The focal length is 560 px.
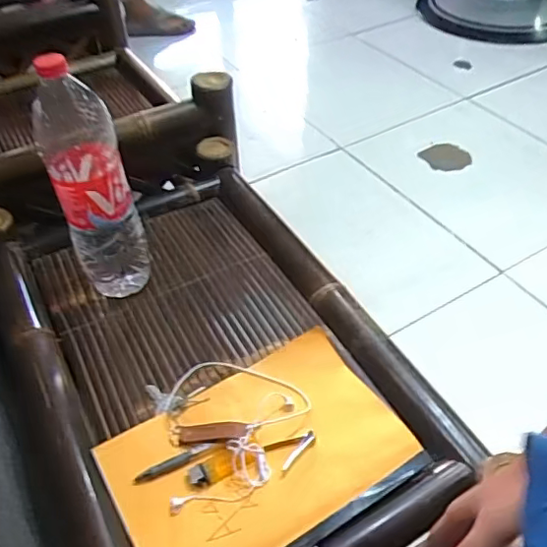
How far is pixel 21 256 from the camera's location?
79.8cm

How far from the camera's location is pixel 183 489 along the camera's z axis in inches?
22.32

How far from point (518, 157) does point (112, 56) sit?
49.72 inches

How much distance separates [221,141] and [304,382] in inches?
17.86

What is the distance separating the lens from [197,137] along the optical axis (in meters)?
0.926

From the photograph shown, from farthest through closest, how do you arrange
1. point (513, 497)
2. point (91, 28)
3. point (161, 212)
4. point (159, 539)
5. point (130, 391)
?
point (91, 28) → point (161, 212) → point (130, 391) → point (159, 539) → point (513, 497)

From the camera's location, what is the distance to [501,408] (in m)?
1.242

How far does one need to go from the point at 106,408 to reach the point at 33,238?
0.399 meters

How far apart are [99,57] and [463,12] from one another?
1.435 metres

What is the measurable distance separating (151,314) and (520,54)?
1.849 m

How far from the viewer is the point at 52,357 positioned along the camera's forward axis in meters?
0.674

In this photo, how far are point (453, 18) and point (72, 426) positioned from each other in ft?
6.448

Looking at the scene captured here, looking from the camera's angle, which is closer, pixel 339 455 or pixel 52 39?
pixel 339 455

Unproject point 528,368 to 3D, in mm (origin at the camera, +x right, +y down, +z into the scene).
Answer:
(568, 211, 1248)

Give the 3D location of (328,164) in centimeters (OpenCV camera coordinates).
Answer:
(15.2, -30.3, 156.3)

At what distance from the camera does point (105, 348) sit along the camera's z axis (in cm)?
69.7

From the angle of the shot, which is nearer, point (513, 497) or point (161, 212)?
point (513, 497)

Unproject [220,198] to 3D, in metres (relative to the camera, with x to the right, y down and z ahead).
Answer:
(-0.086, -0.123, 0.919)

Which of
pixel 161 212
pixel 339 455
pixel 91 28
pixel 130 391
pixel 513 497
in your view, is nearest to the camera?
pixel 513 497

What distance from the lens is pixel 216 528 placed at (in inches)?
21.25

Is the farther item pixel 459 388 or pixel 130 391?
pixel 459 388

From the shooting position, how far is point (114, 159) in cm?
66.9

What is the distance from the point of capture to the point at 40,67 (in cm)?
56.1
